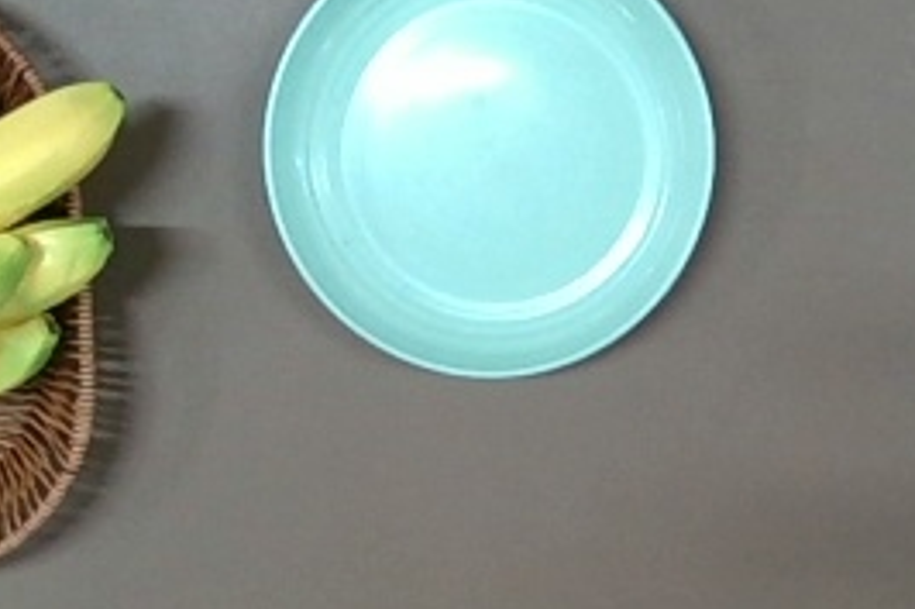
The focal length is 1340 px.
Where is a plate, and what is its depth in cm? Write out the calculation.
Pixel: (486, 139)
Endpoints: (266, 151), (713, 151)
Size in pixels = 713 - 266 = 447 px
Real size ≈ 19.7 cm
Depth = focal length * real size / size in pixels = 1340 * 19.7 / 447 = 59.1 cm
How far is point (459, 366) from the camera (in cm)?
60.4
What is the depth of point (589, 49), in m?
0.593
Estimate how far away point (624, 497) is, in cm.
63.5
